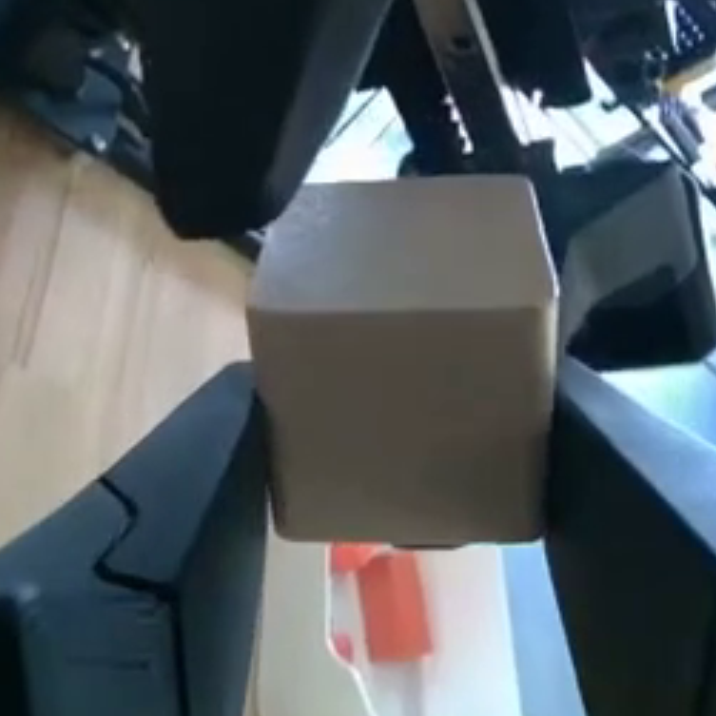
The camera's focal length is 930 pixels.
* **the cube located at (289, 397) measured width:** 0.03 meters
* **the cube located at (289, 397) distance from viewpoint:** 0.09 meters
